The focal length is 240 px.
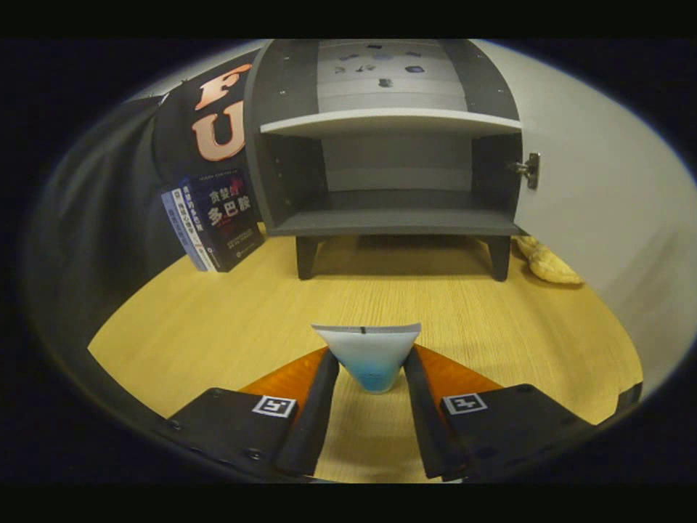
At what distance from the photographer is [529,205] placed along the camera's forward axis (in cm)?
21.0

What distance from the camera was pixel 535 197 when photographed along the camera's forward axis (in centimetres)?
19.5

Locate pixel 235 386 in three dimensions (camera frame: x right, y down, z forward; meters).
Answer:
(-0.119, 0.143, 0.191)

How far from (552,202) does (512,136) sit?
142mm

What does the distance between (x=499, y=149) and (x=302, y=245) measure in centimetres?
34.7

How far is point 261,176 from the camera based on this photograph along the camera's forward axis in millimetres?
269

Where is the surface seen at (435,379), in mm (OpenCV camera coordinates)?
(40, 64, 94)

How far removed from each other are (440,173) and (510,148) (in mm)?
210

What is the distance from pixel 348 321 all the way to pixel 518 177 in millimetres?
300

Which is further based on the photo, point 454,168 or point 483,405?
point 454,168

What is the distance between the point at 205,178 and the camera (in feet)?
1.088

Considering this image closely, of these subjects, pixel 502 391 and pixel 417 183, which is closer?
pixel 502 391

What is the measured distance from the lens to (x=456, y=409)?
2.44 inches

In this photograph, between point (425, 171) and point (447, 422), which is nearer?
point (447, 422)

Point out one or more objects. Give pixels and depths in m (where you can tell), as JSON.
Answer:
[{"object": "pale wooden tabletop", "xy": [408, 298]}, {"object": "small dark grey wooden cabinet", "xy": [390, 138], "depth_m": 0.421}, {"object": "white-and-blue tapered pouch", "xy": [370, 356]}, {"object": "table", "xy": [481, 312]}]

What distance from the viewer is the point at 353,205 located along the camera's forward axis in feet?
1.218

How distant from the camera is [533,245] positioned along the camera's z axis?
0.284 meters

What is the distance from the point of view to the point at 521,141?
19.9cm
